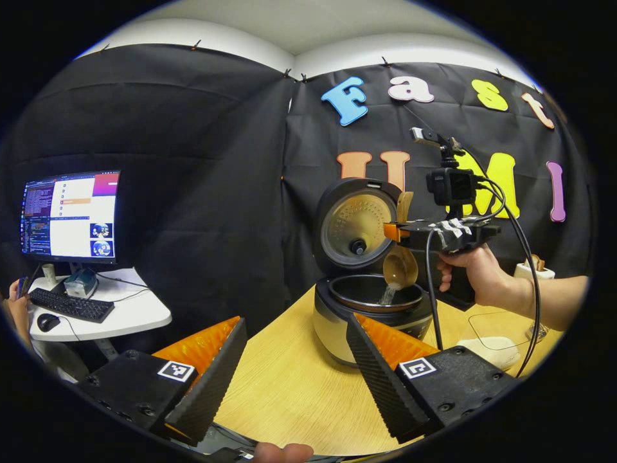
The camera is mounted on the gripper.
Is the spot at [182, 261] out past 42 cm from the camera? yes
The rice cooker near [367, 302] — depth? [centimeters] 30.2 cm
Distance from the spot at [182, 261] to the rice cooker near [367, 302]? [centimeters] 74.9 cm
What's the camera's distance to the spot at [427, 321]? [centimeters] 26.8 cm
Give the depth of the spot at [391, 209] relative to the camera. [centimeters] 41.9 cm
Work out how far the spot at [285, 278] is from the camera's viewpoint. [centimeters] 98.4 cm
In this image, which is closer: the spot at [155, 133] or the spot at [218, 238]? the spot at [155, 133]
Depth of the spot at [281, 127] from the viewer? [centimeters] 93.7 cm
